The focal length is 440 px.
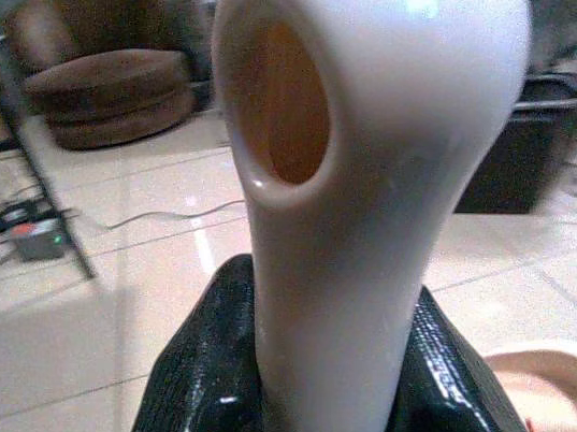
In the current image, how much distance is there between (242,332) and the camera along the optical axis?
0.06 meters

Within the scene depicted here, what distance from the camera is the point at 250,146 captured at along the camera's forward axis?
0.06 meters

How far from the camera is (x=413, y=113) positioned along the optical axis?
0.05 meters

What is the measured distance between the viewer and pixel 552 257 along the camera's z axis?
1.06m

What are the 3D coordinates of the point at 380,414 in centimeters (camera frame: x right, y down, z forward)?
(1.3, 2.8, 6.1)

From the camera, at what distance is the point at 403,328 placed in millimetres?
57

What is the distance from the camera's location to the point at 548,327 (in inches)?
36.24

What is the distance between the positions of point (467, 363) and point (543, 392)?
65.3 cm

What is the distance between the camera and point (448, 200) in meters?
0.06

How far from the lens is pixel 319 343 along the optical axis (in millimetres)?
55

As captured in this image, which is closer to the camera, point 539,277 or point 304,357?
point 304,357

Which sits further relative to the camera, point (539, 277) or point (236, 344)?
point (539, 277)

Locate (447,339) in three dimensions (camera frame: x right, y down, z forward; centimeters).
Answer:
(2.2, 1.7, 6.2)

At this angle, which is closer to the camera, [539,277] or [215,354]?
[215,354]

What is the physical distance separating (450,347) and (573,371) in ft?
2.09

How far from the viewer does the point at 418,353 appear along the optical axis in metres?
0.06

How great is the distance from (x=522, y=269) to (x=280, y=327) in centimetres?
113.4

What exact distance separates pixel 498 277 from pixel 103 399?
912 millimetres

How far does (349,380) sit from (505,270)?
1.12 metres

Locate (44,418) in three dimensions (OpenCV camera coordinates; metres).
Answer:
(-0.492, 0.408, 0.847)
